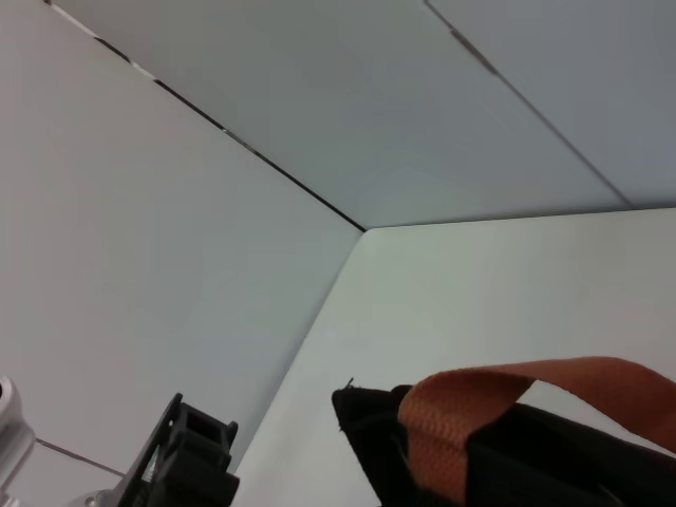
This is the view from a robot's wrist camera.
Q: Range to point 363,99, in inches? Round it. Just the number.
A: 22
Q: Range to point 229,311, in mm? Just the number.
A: 788
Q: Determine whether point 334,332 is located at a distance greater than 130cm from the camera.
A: no
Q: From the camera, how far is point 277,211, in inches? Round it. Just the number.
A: 32
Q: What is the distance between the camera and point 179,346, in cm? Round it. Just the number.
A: 76
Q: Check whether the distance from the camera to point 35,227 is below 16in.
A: no
